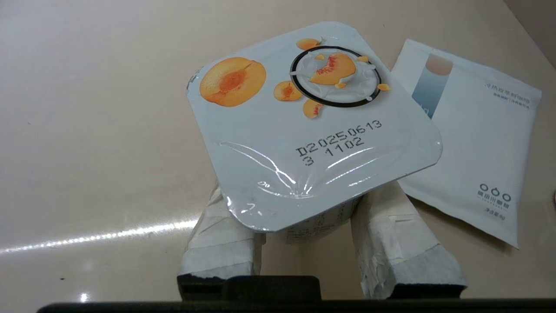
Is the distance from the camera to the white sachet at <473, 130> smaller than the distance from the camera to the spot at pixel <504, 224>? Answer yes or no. No.
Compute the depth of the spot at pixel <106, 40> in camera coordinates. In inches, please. 8.7 in or so.
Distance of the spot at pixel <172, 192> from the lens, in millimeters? Somewhere near 165 mm.
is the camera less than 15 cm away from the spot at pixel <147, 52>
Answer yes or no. No.
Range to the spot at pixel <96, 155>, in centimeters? I'd say 17.5 cm.
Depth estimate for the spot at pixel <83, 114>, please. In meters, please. 0.189 m.
